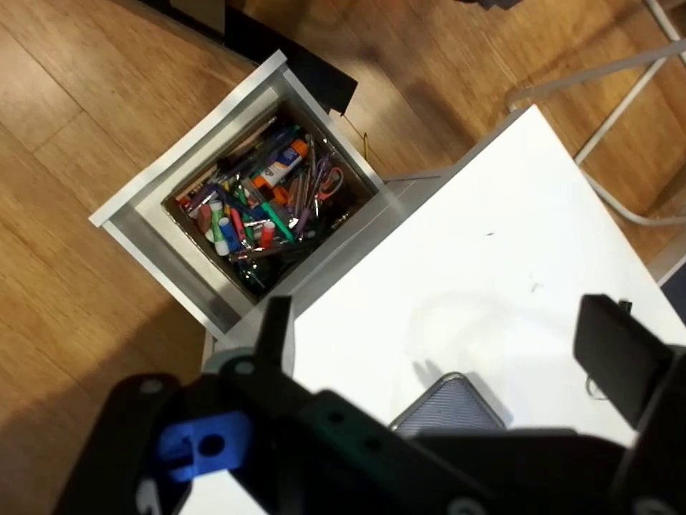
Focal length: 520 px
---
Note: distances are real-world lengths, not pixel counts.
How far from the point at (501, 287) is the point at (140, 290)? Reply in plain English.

Looks like 85.8 cm.

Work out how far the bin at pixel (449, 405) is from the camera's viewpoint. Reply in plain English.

The depth is 49.2 cm.

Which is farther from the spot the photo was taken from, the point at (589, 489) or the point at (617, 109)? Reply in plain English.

It would be the point at (617, 109).

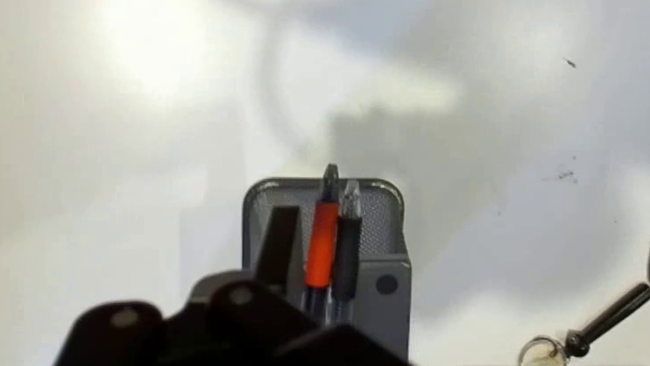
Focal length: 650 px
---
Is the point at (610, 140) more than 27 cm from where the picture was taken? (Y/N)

Y

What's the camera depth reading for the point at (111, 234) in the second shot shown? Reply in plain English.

Somewhere near 39.4 cm.

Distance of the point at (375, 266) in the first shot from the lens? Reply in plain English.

It's roughly 46.4 cm from the lens.

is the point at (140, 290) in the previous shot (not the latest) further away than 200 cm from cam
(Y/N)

N

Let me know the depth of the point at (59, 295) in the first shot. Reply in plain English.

Maybe 108.6 cm.

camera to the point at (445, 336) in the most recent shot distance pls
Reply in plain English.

Estimated at 42.9 cm.

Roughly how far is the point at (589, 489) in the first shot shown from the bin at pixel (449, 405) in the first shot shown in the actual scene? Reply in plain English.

approx 42.6 cm

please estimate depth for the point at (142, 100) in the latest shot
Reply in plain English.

Its depth is about 37.8 cm.

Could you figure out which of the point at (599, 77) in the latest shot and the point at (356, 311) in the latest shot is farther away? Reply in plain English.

The more distant is the point at (599, 77) in the latest shot.

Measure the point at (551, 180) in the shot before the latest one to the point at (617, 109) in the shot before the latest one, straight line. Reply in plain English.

It comes to 100.5 cm.

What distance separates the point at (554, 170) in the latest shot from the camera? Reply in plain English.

40.9 cm from the camera.

